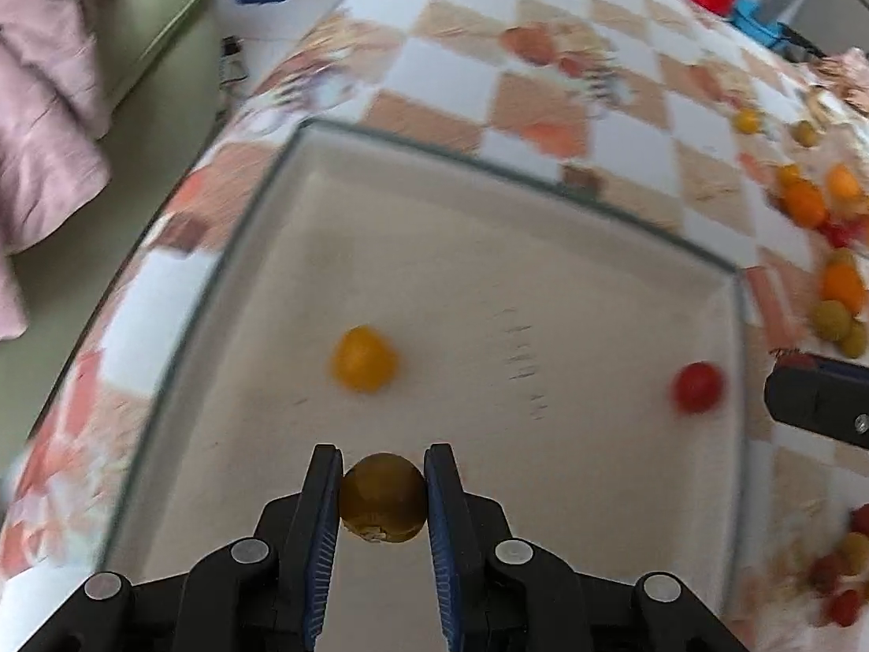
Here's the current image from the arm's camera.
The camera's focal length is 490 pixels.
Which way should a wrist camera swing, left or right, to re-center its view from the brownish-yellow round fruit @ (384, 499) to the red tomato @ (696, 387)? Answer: right
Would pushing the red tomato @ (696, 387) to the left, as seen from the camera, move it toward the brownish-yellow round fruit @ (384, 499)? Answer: yes
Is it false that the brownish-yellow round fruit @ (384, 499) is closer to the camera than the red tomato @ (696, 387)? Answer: no
